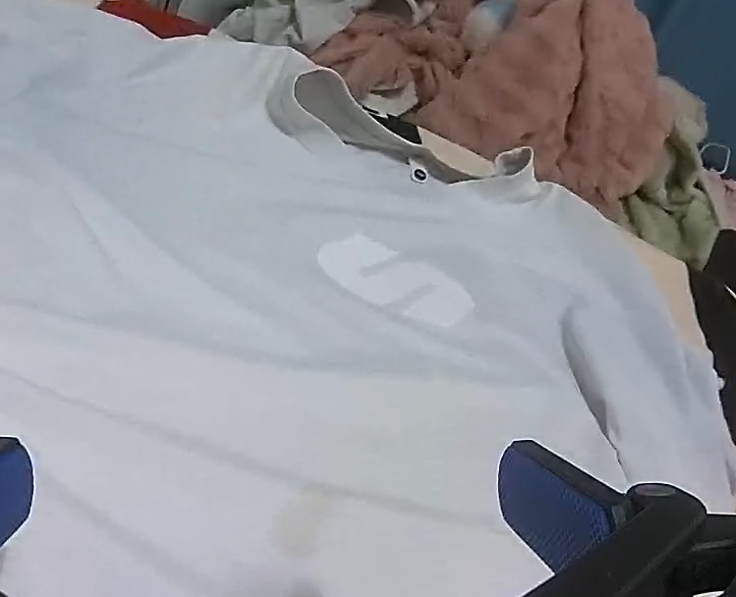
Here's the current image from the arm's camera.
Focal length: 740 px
**Question:** From where this photo was taken, how far away is the surface at x=39, y=347?
**Answer:** 9.4 inches

**Question:** From where this photo was taken, how far away is the surface at x=588, y=78?
**Answer:** 44.7 inches

**Question:** From where this photo was taken, how far away is the surface at x=682, y=431?
**Answer:** 17.6 inches

**Question:** From where this photo was taken, how far away is the surface at x=719, y=453?
**Answer:** 17.1 inches

